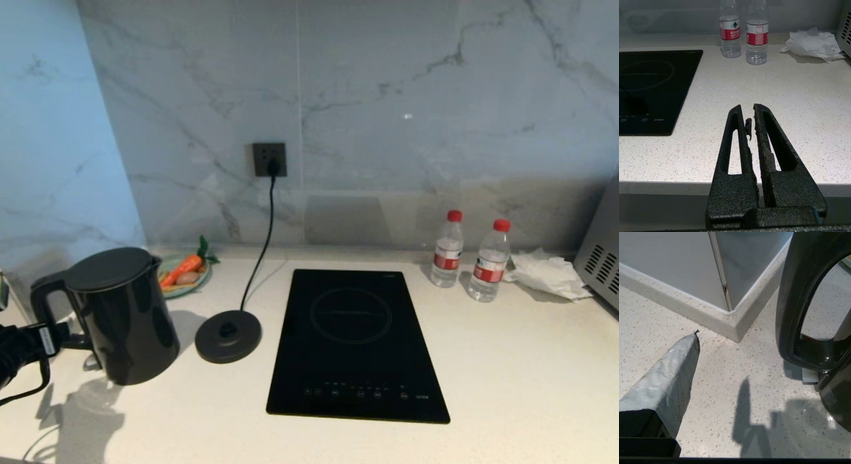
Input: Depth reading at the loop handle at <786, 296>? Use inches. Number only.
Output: 4.7
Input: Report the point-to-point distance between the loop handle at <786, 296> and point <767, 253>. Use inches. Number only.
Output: 8.3
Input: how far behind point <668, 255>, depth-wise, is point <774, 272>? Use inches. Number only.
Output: 2.5
